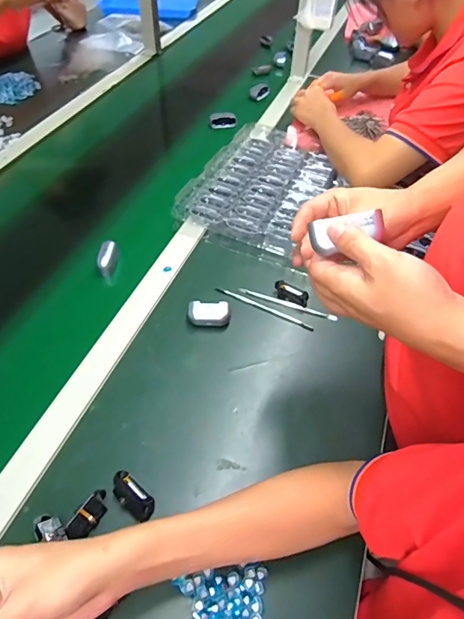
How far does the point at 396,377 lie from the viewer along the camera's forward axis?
19.17 inches

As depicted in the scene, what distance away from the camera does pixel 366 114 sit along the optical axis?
1037mm

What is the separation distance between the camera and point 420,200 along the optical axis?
1.456 ft

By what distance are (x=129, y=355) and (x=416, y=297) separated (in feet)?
1.296

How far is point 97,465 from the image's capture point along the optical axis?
47.8 cm

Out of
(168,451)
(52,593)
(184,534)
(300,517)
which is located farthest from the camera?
(168,451)

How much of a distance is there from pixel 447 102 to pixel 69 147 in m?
1.017

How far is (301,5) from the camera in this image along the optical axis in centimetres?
105.2

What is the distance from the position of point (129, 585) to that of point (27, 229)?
1055 millimetres

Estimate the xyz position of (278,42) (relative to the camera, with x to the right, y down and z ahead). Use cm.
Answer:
(14.3, -83.3, 133.9)

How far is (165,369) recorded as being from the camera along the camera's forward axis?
57.1cm

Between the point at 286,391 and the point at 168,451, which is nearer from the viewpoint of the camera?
the point at 168,451

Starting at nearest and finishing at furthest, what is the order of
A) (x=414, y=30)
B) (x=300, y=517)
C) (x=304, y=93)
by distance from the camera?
(x=300, y=517)
(x=414, y=30)
(x=304, y=93)

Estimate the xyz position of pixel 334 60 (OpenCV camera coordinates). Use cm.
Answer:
(32.9, -79.6, 137.1)

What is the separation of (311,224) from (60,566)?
1.048 ft

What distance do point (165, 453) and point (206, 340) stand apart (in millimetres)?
171

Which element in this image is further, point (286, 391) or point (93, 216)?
point (93, 216)

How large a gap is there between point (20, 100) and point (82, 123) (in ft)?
0.767

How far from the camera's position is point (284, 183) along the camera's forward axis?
80.9 centimetres

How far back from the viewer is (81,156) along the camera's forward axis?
1.301 meters

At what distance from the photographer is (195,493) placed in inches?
18.42

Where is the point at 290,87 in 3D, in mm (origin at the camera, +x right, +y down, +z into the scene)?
(157, -600, 1163)

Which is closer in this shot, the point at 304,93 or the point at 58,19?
the point at 304,93
